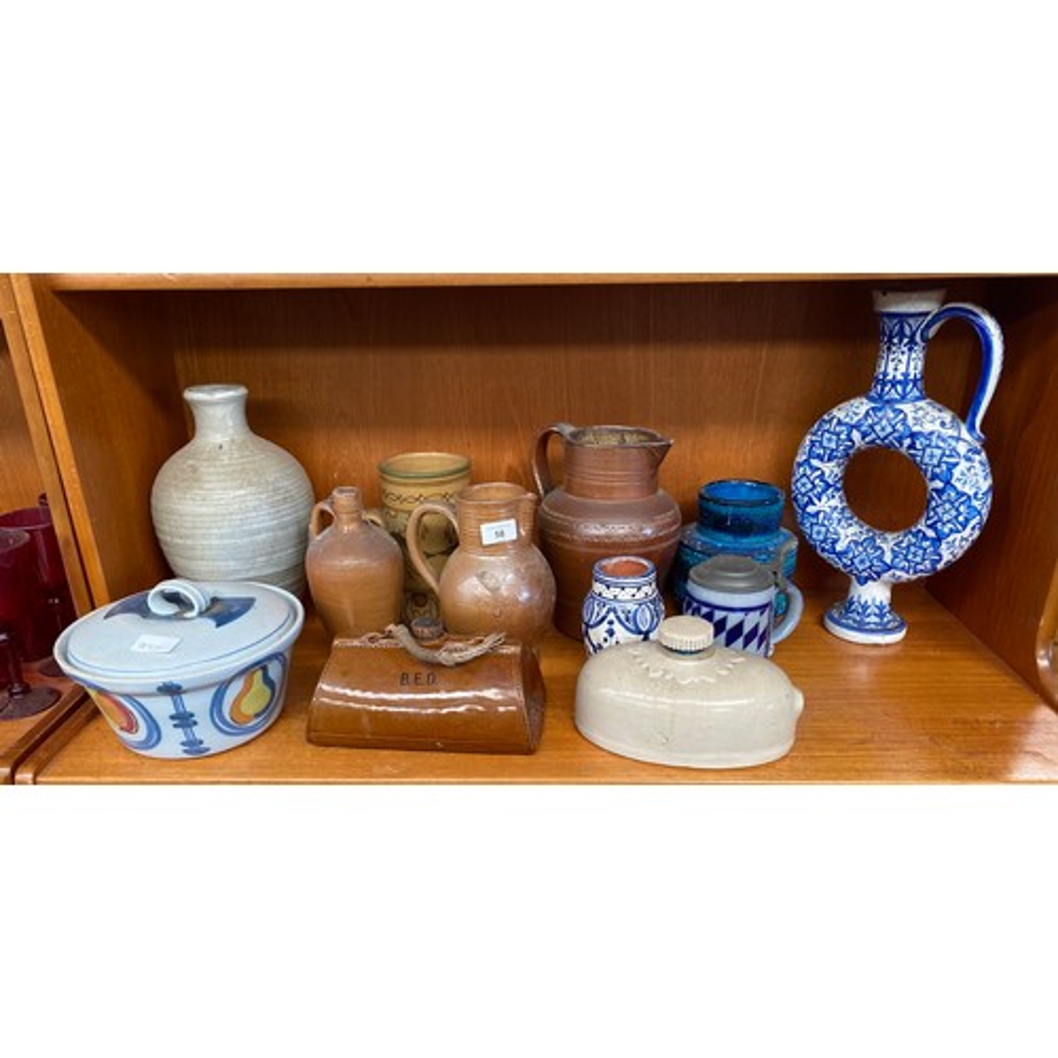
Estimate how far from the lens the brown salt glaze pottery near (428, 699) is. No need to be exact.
1.2 m, roughly.

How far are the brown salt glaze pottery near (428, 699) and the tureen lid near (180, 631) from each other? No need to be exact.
About 0.3 m, straight-line.

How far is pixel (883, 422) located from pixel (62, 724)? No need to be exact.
roughly 1.0 m

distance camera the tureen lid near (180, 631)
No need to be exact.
About 1.2 m from the camera.

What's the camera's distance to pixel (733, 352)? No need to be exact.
Estimated at 1.5 m.

